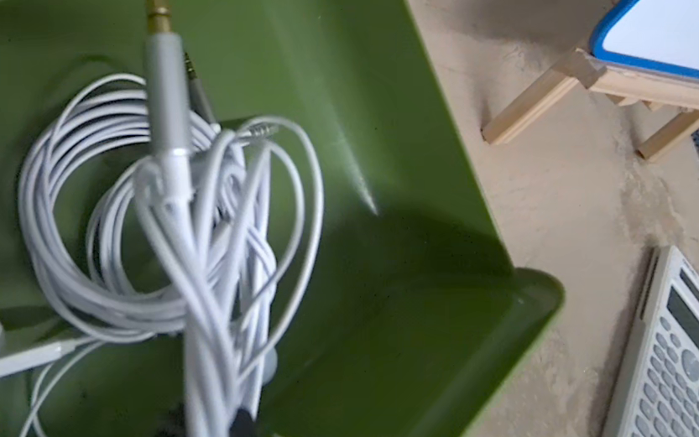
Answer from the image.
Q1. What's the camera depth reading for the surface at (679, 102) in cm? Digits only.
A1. 39.1

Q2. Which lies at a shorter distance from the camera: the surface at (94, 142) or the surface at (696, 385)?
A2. surface at (94, 142)

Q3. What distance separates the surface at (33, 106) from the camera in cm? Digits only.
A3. 14.6

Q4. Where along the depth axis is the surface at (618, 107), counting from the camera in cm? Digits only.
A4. 51.4

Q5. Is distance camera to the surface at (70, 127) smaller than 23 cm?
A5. yes

